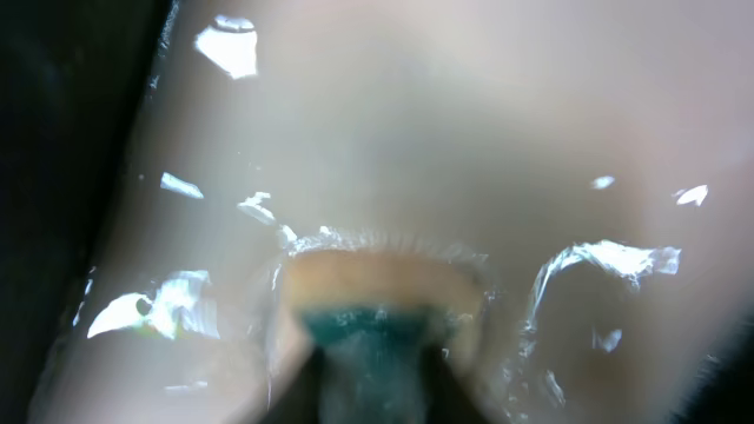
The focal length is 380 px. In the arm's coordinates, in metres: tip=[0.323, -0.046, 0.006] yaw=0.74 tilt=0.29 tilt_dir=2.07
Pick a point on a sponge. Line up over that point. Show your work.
Sponge: at (376, 324)
Spot straight below the gripper: (374, 347)
Gap right in the picture ≈ 0.000 m
Gap up in the picture ≈ 0.005 m
Picture right, in the arm's axes = (cos(yaw), sin(yaw)) = (cos(0.74), sin(0.74)) = (0.738, 0.674)
Picture up, in the arm's axes = (-sin(yaw), cos(yaw)) = (-0.674, 0.738)
Move = gap right * picture right + gap up * picture up = 0.000 * (0.738, 0.674) + 0.005 * (-0.674, 0.738) = (-0.003, 0.004) m
Target = tip + move = (0.323, -0.046) + (-0.003, 0.004) = (0.320, -0.042) m
Length of the move = sqrt((-0.003)^2 + 0.004^2) = 0.005 m
Lined up before moving (within 0.02 m)? 0.005 < 0.02, so yes
